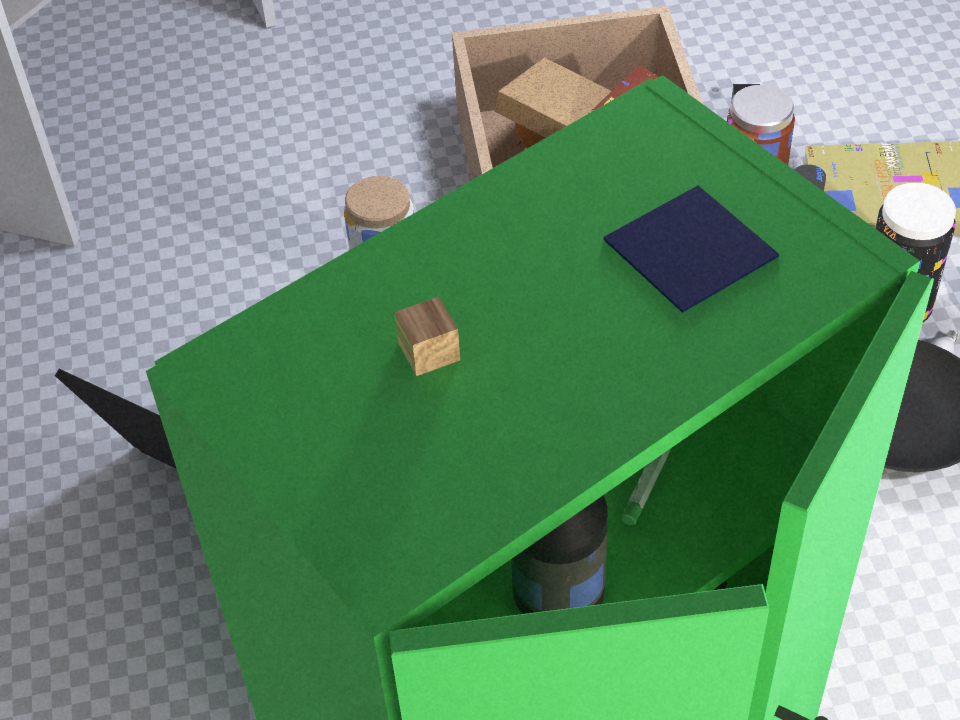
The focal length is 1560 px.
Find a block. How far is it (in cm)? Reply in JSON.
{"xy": [427, 336], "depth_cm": 85.6}
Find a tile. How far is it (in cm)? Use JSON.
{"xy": [690, 248], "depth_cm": 92.4}
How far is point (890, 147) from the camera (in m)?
1.84
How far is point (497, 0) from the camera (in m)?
2.08
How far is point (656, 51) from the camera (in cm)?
190.0
